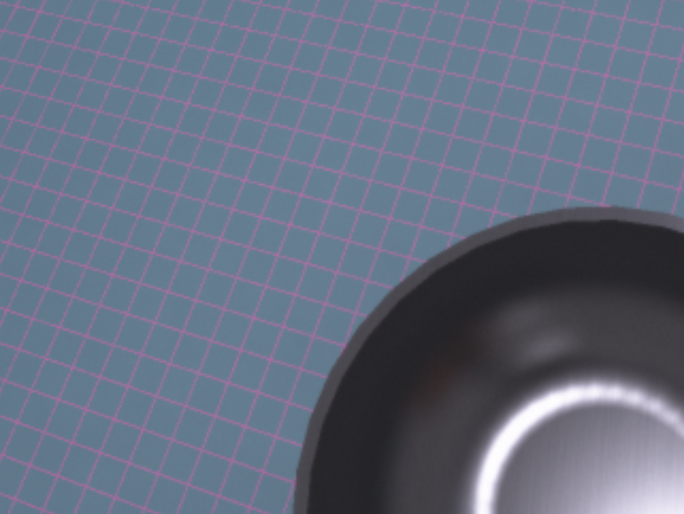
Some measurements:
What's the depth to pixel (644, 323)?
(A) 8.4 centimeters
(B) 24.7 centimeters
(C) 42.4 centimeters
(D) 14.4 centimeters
B

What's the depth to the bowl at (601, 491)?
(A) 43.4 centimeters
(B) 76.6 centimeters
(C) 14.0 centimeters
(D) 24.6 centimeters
D

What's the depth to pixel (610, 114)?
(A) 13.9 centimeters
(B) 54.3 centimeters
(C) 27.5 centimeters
C

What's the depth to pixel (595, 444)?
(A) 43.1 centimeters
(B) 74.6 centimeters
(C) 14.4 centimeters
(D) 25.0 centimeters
D

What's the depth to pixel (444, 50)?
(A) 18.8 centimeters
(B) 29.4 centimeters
B

